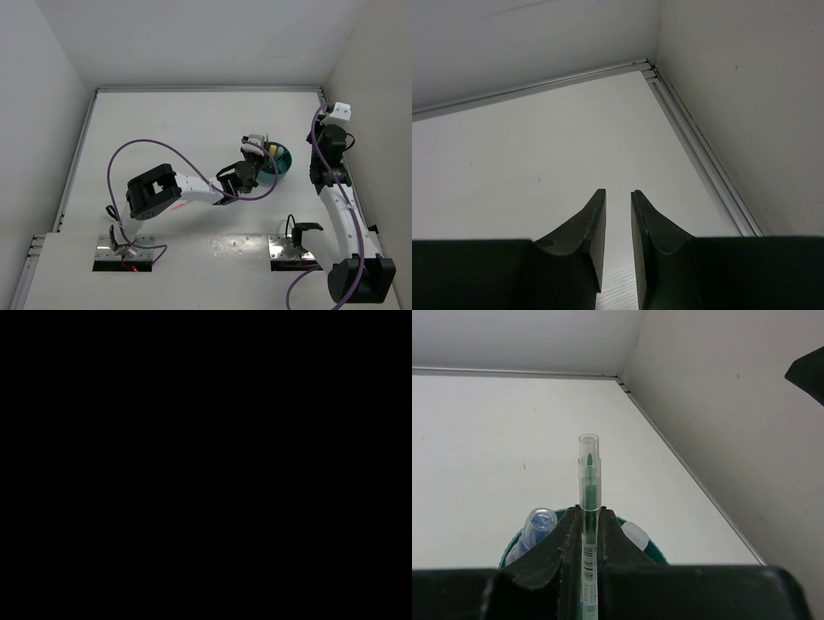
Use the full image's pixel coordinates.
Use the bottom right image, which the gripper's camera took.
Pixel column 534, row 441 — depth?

~47.3 centimeters.

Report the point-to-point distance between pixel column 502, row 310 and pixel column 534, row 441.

~25.8 centimeters.

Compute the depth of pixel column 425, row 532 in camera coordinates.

~31.7 centimeters.

